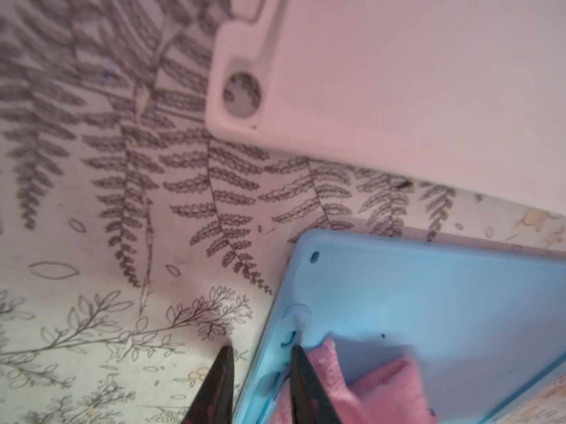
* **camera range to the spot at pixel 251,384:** 0.100 m.
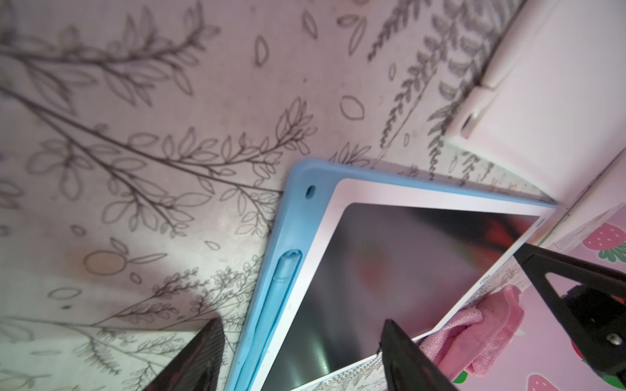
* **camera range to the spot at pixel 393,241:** 0.108 m.
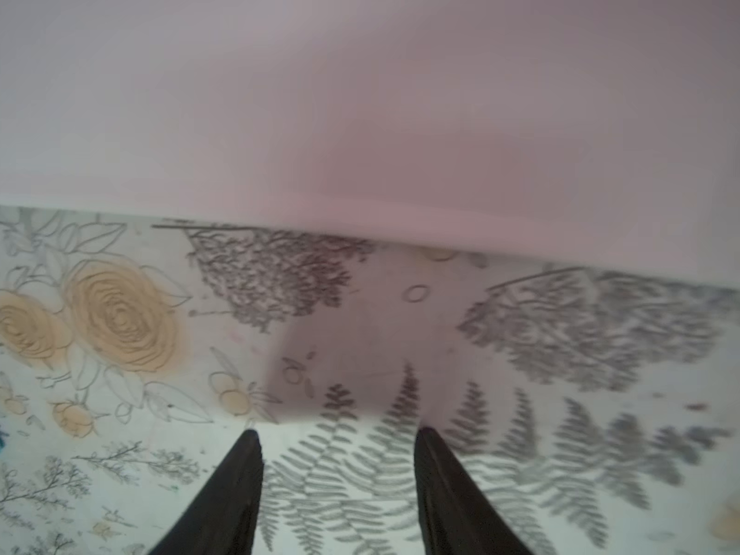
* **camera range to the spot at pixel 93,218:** 0.088 m.
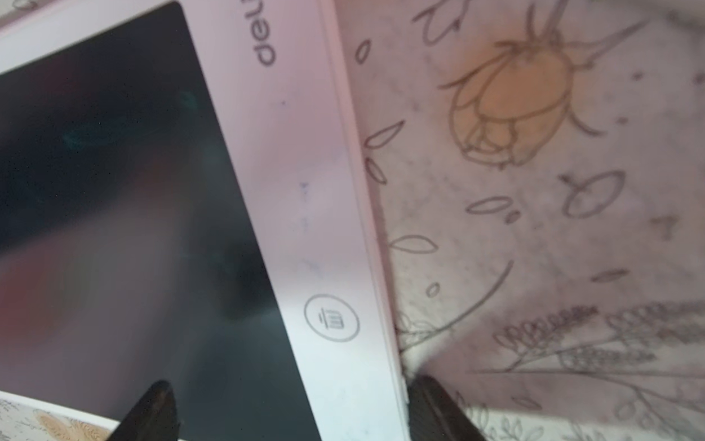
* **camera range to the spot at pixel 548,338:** 0.089 m.
